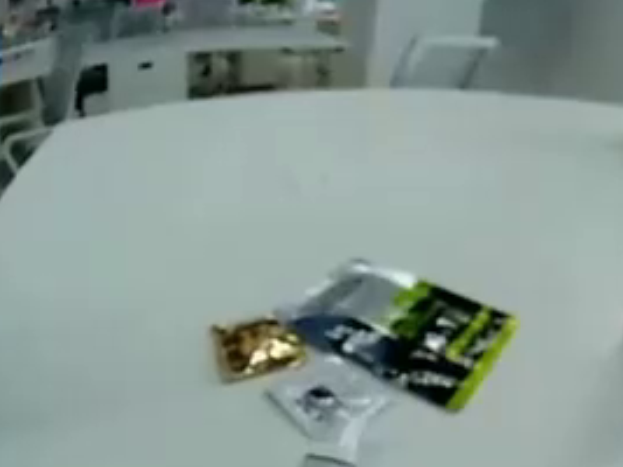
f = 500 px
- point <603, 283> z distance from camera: 16.3 inches.
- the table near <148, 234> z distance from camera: 20.3 inches.
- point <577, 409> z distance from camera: 10.9 inches.
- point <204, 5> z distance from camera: 178.8 inches.
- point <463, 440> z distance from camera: 10.5 inches.
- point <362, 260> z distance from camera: 17.9 inches.
